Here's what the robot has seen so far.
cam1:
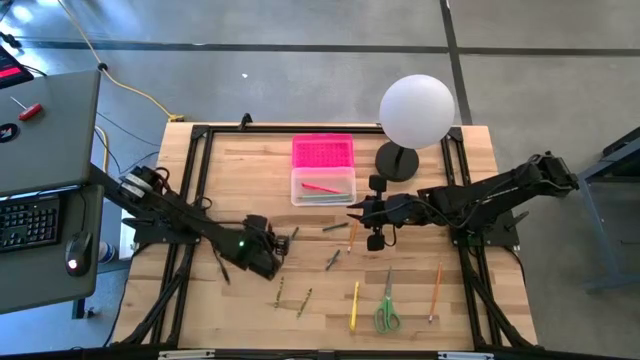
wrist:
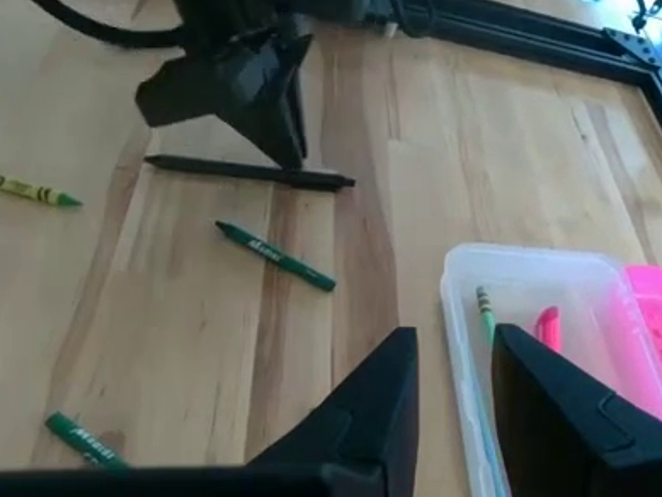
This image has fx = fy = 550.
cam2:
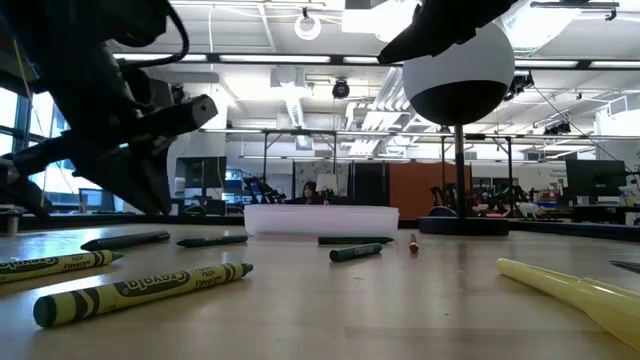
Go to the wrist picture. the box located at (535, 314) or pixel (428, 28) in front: box located at (535, 314)
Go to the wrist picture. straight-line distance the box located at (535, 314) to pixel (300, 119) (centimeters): 20.8
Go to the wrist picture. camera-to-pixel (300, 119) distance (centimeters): 36.9
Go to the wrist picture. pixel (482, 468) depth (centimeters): 29.7
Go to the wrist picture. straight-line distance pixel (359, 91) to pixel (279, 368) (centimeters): 27.2
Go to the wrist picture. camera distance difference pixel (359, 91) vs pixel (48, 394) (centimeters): 20.0
